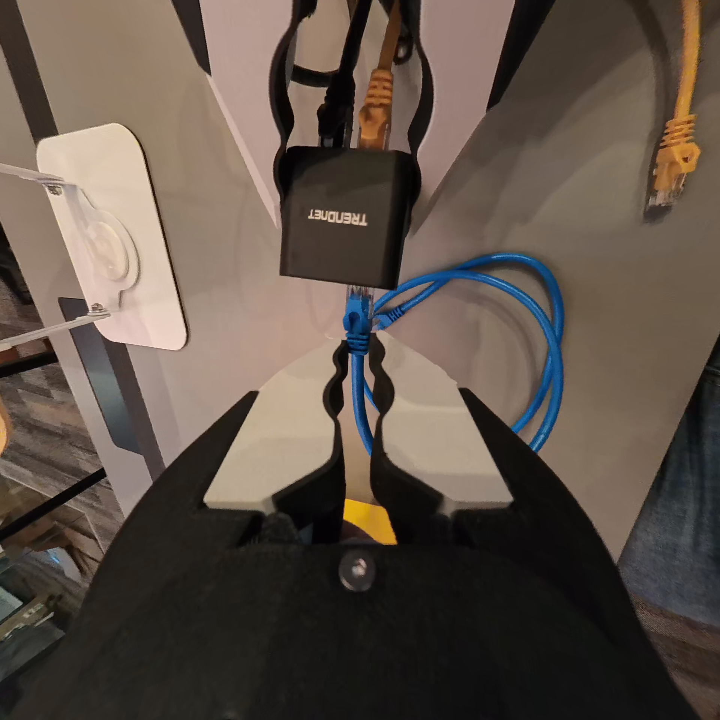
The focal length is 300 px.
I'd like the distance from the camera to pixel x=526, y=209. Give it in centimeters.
19.7 centimeters.
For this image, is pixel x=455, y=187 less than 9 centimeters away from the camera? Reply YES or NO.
NO.
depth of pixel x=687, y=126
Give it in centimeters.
15.2 centimeters.
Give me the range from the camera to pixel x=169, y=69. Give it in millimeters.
250 millimeters.
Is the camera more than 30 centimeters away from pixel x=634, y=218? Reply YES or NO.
NO.
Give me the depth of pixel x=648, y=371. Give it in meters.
0.204 meters.
